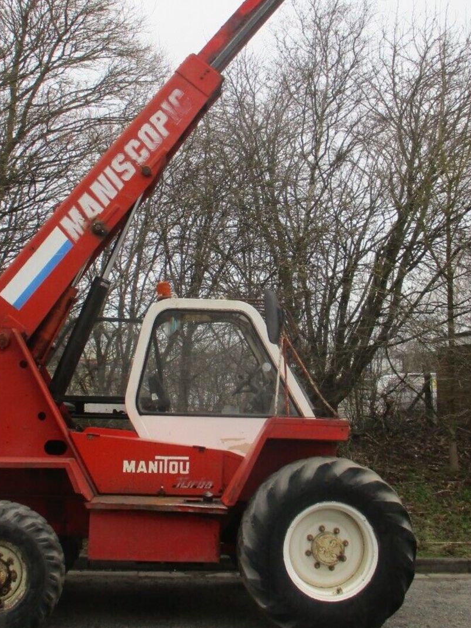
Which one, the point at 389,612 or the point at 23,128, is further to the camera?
the point at 23,128

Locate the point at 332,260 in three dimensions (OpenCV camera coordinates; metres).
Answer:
(1.39, -0.77, 13.22)

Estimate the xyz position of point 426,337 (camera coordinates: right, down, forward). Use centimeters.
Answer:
(265, 32, 1286)

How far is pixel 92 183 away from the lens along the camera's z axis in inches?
279

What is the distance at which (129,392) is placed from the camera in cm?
707

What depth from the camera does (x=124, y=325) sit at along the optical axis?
7726mm

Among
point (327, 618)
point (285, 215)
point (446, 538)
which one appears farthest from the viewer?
point (285, 215)

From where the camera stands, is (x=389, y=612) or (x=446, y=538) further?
(x=446, y=538)

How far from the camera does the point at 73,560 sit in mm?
8017

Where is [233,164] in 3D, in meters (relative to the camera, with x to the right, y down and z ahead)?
(-0.03, -2.22, 13.62)

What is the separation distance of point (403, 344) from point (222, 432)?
259 inches

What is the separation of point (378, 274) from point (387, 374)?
1638 mm

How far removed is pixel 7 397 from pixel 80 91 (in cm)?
815

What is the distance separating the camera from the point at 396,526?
6581mm

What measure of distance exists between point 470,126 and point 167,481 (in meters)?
8.51

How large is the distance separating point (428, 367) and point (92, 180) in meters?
7.31

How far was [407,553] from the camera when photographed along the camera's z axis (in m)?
6.57

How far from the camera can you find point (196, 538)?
672 cm

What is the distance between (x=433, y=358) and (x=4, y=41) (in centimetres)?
770

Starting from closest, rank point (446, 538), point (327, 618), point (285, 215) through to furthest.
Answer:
point (327, 618) → point (446, 538) → point (285, 215)

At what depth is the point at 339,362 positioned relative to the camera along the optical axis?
13.2 meters

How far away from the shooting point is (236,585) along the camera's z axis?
8959 millimetres
